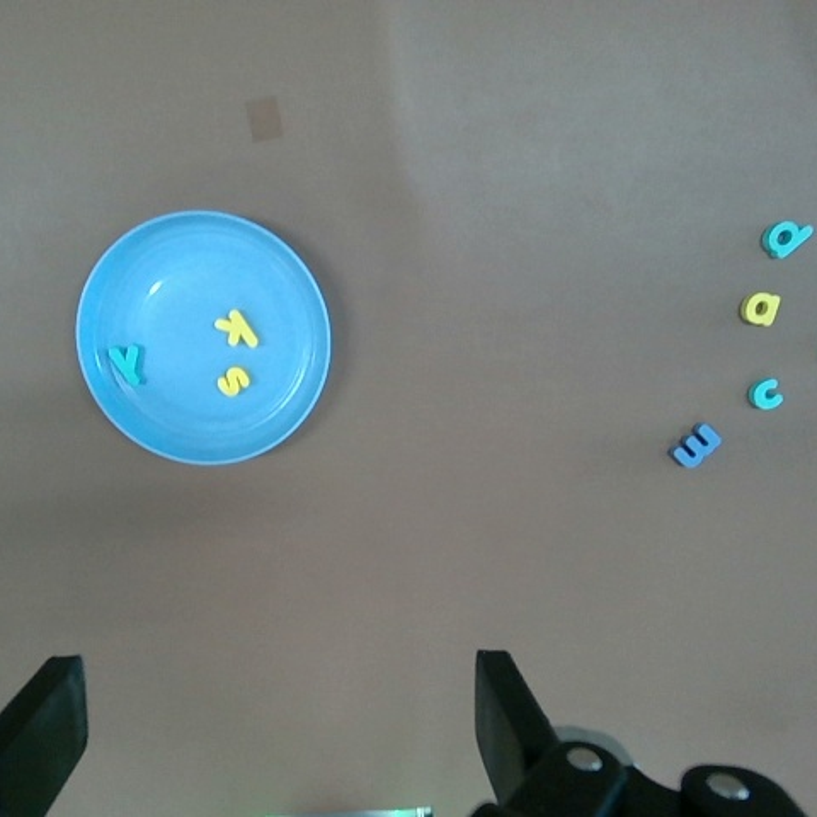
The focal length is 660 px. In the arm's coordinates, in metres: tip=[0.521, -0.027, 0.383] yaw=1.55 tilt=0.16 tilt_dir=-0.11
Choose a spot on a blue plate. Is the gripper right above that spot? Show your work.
Blue plate: pixel (205, 327)
Spot straight below the gripper: (318, 380)
Gap right in the picture: about -0.090 m
Gap up in the picture: about 0.042 m
Picture right, in the arm's axes = (cos(yaw), sin(yaw)) = (cos(1.55), sin(1.55)) = (0.021, 1.000)
Picture up, in the arm's axes = (-sin(yaw), cos(yaw)) = (-1.000, 0.021)
Move = gap right * picture right + gap up * picture up = -0.090 * (0.021, 1.000) + 0.042 * (-1.000, 0.021) = (-0.044, -0.089) m
New position = tip + move = (0.521, -0.027) + (-0.044, -0.089) = (0.477, -0.116) m
Distance to move = sqrt((-0.044)^2 + (-0.089)^2) = 0.099 m
Lined up (within 0.02 m)? 0.099 >= 0.02, so no
